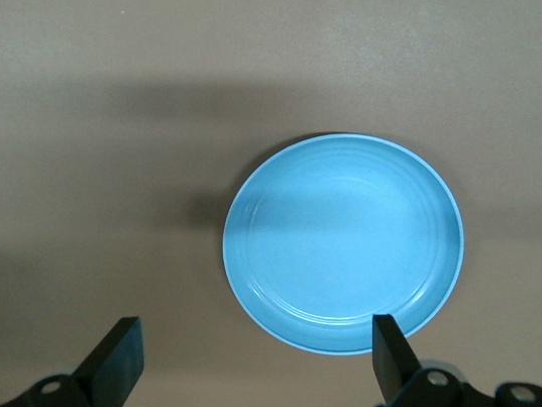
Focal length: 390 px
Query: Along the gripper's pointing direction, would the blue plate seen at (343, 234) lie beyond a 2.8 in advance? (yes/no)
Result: yes
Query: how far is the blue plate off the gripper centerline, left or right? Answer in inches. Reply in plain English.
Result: The horizontal offset in the image from the tool tip to the blue plate is 2.5 in to the right.
